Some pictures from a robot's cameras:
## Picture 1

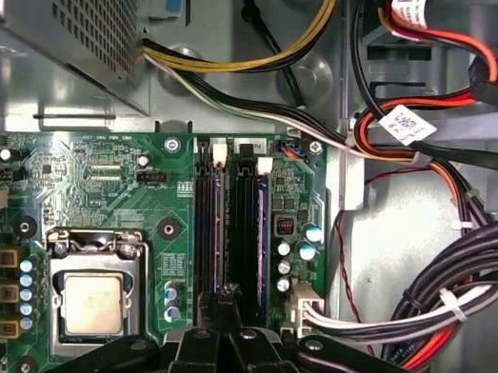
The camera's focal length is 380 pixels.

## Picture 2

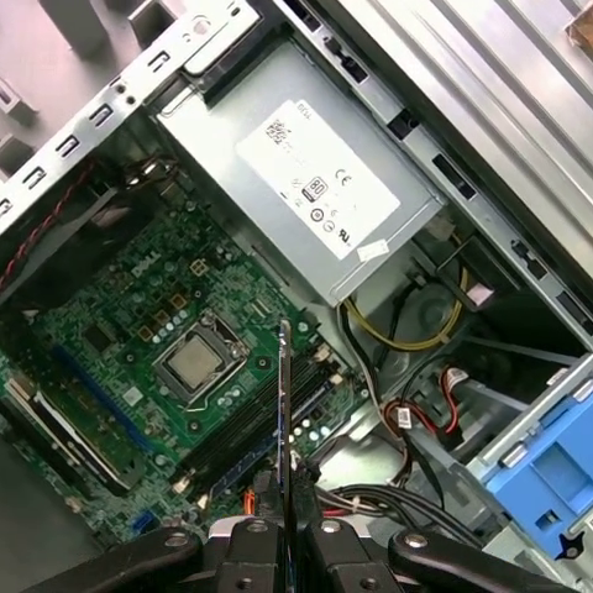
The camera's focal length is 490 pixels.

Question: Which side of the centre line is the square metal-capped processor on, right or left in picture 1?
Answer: left

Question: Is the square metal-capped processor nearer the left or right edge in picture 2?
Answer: left

